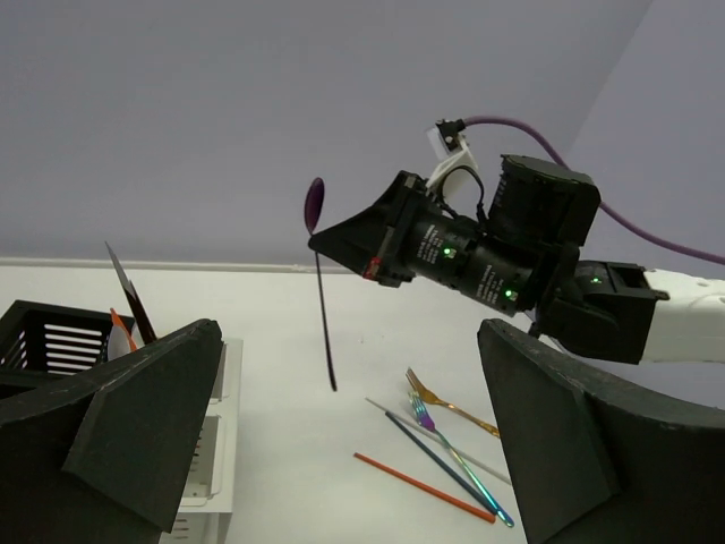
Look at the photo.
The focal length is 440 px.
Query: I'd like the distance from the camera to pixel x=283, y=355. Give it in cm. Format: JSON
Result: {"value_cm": 65.1}
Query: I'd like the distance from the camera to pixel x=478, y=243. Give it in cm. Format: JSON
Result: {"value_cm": 34.1}
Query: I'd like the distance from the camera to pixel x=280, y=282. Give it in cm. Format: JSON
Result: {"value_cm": 80.2}
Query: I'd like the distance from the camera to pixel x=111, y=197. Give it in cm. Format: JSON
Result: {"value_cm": 67.5}
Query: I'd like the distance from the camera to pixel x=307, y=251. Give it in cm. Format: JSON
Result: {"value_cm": 88.1}
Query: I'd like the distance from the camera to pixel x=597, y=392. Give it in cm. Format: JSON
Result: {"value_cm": 8.1}
